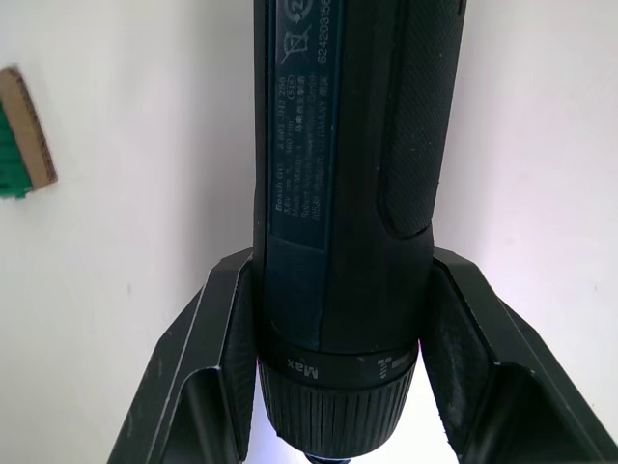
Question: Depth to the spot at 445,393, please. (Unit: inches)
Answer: It's 2.9 inches away.

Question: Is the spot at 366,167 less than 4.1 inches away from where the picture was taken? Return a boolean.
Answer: true

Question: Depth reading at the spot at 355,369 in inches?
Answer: It's about 2.9 inches away.

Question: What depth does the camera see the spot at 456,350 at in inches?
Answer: It's roughly 2.7 inches from the lens.

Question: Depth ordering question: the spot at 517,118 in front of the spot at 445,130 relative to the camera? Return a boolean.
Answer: false

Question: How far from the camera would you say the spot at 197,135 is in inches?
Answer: Estimated at 5.8 inches.

